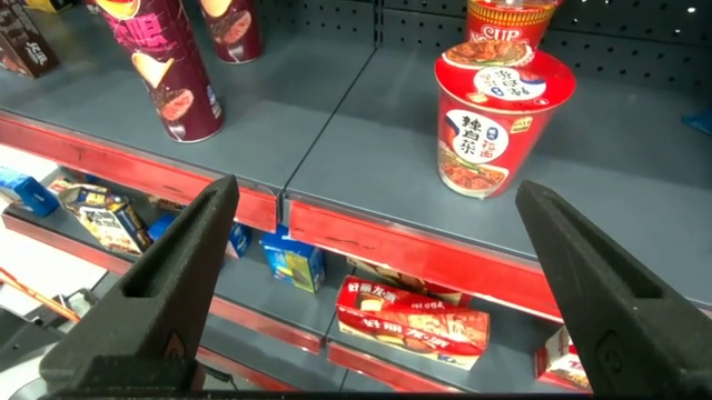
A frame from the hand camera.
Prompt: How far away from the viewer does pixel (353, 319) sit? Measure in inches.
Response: 24 in

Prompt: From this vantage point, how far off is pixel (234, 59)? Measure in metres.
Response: 0.50 m

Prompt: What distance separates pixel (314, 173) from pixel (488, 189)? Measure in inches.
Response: 6 in

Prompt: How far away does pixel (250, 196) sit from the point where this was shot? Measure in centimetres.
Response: 36 cm

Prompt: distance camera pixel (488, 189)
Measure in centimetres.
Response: 32 cm

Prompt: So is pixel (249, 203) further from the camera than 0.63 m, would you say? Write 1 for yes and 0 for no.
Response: 0

